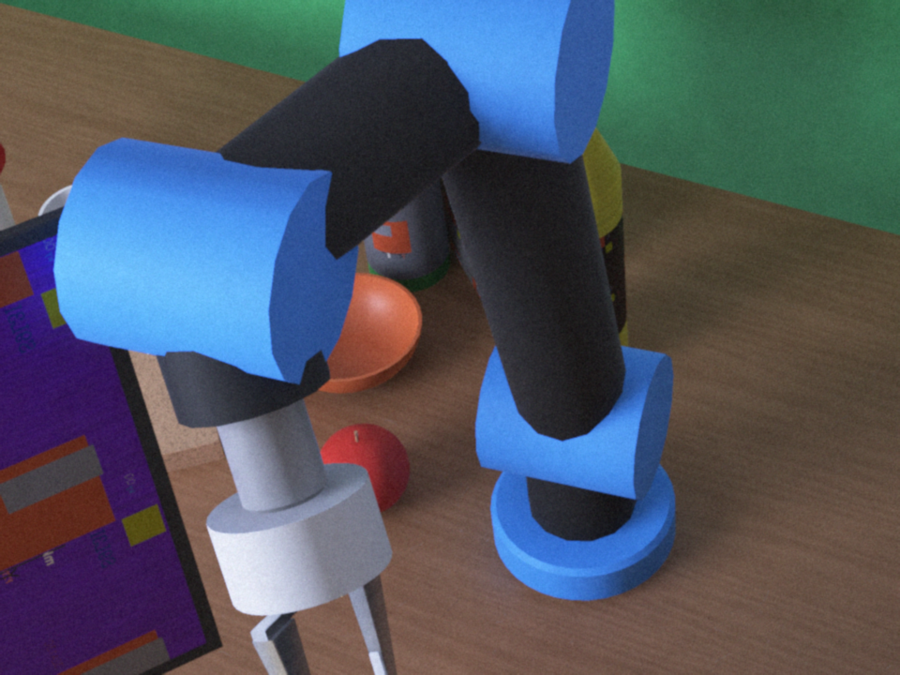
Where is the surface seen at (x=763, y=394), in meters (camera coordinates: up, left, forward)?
(-0.044, -0.241, 1.389)

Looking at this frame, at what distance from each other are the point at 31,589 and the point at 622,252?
54.0cm

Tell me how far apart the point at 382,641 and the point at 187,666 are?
0.36 metres

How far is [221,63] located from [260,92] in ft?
0.22

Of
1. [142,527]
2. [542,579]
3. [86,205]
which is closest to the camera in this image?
[86,205]

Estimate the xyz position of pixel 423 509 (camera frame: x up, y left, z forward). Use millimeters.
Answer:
(-128, 20, 1341)

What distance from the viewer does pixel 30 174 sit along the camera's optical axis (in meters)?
1.67

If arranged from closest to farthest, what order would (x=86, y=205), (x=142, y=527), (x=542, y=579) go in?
(x=86, y=205) < (x=142, y=527) < (x=542, y=579)

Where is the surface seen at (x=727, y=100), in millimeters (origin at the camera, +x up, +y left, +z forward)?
(225, -263, 1717)

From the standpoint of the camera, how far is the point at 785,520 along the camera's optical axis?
130.1 cm

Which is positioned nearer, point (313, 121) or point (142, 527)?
point (313, 121)

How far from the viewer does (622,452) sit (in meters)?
1.16

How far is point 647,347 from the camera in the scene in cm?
143.6

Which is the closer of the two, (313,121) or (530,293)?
(313,121)

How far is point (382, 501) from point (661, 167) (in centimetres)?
63.9

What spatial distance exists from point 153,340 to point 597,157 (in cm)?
52.1

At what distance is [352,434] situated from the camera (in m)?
1.32

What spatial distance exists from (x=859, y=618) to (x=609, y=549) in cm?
17.6

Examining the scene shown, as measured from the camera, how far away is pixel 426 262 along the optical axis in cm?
149.0

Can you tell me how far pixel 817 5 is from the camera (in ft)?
5.22

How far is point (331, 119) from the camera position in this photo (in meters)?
0.84

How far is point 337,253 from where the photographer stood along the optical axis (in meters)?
0.85
